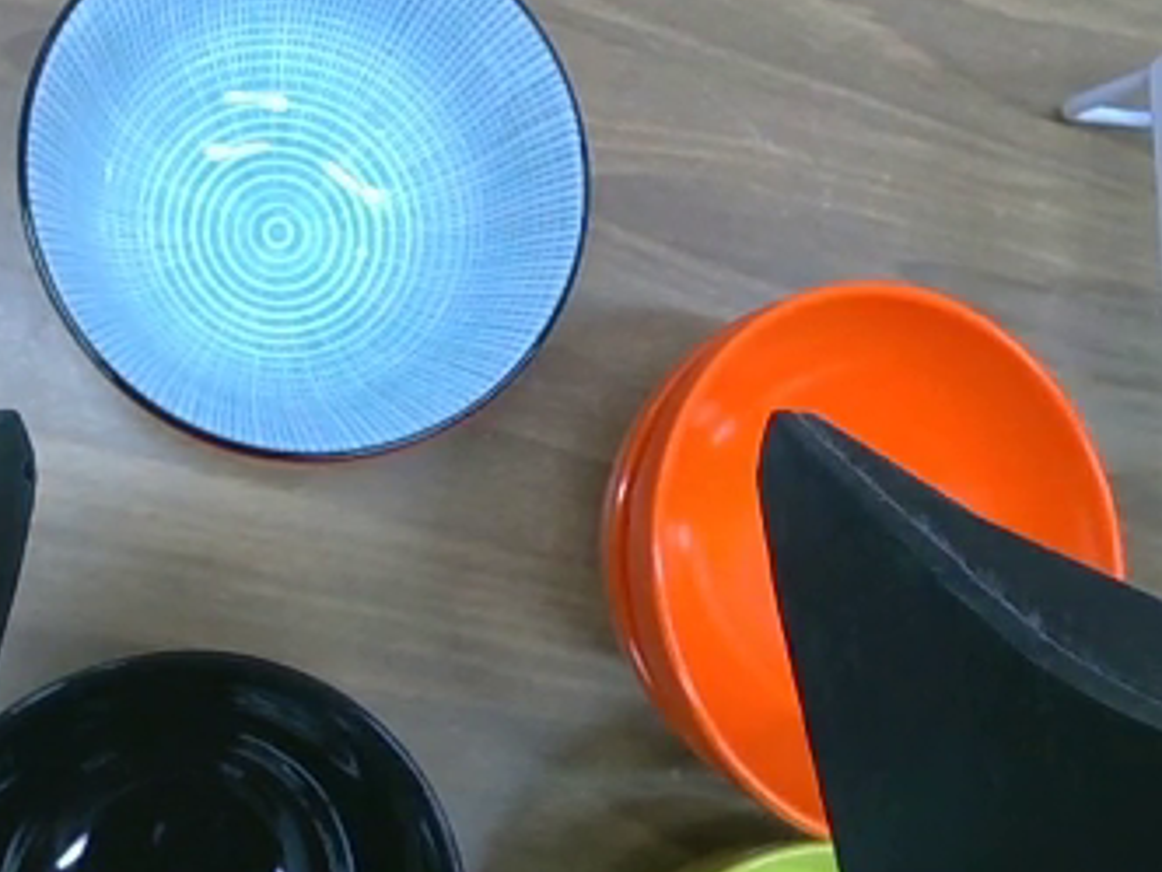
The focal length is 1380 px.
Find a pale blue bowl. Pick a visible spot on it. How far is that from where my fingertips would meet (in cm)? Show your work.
Where the fingertips would meet: pixel (391, 449), depth: about 14.9 cm
Pale blue bowl: pixel (306, 155), depth: about 30.2 cm
Ahead = object depth - fingertip depth = 30.2 - 14.9 = 15.3 cm
Right of the fingertips: about -2.5 cm
Down from the fingertips: about -4.5 cm
Distance = sqrt(ahead^2 + right^2 + down^2) = sqrt(15.3^2 + (-2.5)^2 + (-4.5)^2) = 16.1 cm
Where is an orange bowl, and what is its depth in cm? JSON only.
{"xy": [904, 365], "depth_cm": 30.0}
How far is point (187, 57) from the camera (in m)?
0.284
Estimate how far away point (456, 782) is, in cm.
32.8
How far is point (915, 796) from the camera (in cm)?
10.3
